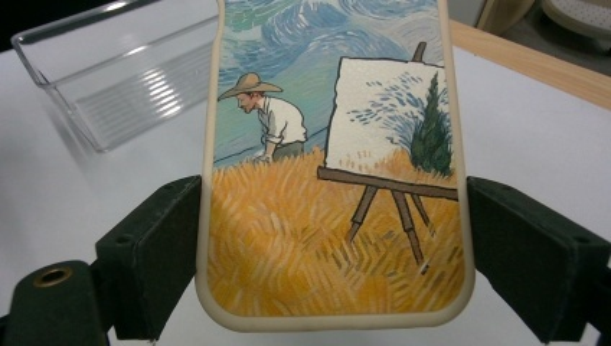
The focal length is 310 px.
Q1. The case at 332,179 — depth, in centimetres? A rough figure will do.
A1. 8

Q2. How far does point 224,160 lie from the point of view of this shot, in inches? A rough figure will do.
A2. 3

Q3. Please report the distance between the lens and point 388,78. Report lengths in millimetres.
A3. 88

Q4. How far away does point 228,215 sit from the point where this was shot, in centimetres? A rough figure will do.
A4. 8

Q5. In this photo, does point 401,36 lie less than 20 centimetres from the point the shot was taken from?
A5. Yep.

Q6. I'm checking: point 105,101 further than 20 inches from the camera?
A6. Nope.

